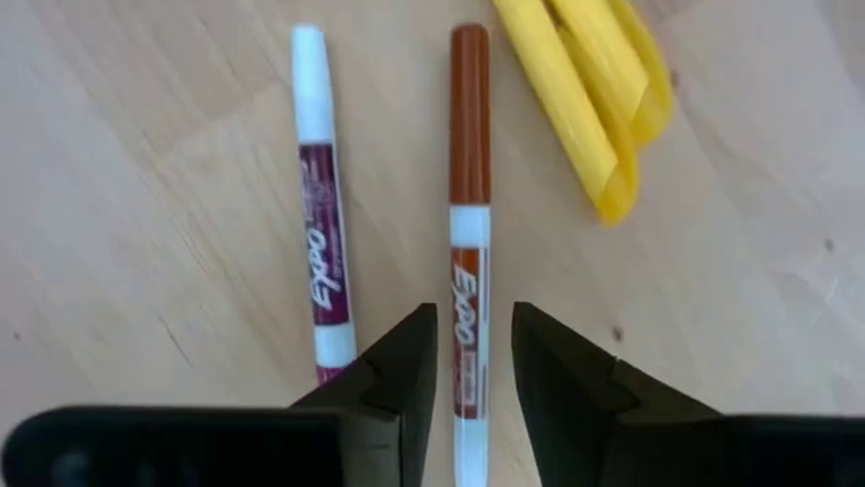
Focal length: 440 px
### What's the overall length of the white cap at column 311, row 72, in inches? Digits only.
1.2

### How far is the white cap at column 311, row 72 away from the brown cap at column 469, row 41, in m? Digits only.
0.042

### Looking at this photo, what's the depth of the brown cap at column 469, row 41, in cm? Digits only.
11.2

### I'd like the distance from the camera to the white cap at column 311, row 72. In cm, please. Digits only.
11.5

